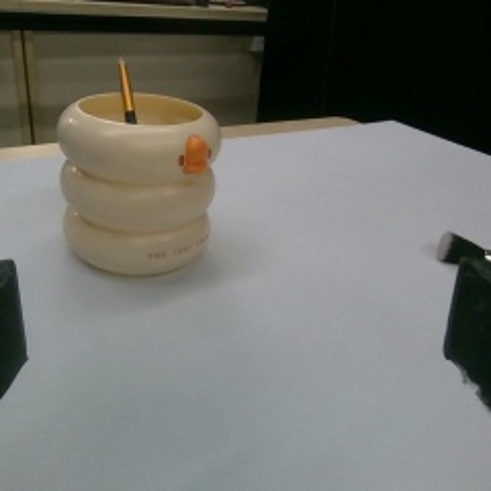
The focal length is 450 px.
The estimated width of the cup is 3.7 in.
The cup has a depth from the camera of 9.9 in.
